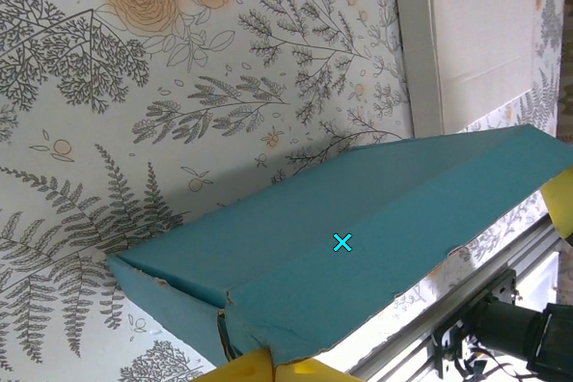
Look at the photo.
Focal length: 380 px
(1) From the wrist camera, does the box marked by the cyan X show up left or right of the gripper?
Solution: right
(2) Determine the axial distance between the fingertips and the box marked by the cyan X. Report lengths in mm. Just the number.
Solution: 33
